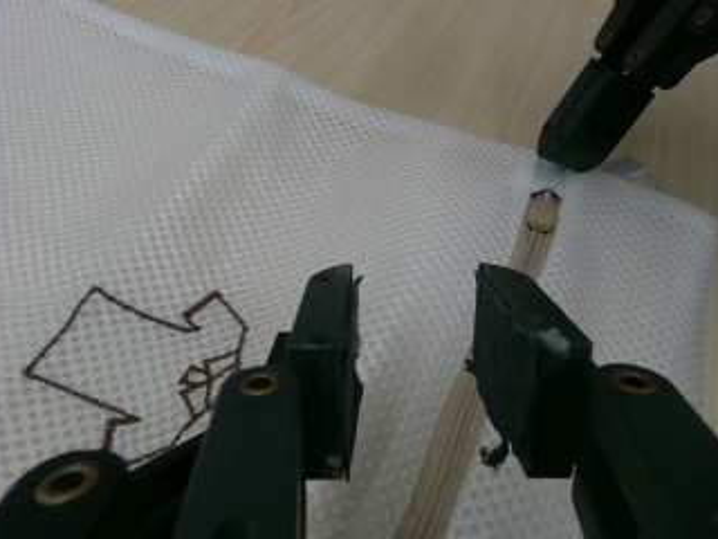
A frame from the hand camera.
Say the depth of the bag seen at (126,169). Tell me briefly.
About 20.6 cm.
